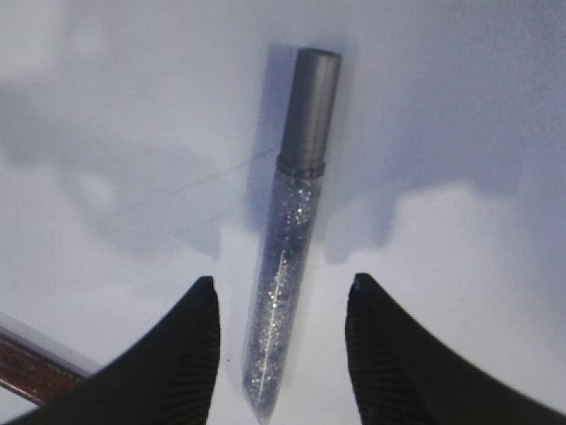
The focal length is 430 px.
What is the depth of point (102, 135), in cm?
13.5
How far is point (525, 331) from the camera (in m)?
0.147
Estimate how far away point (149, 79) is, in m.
0.126
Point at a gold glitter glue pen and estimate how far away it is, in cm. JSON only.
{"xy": [297, 181], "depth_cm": 12.3}
